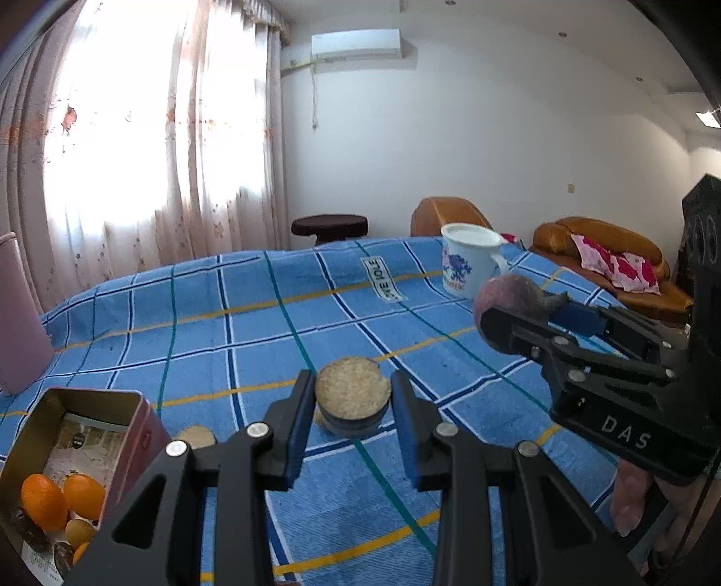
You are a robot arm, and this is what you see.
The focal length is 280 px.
The surface at (228, 127) sits 1.4 m from the camera.
The straight-line distance between the surface at (228, 127) and the surface at (276, 211) is 0.9 m.
The surface at (358, 154) sits 2.2 m from the camera.
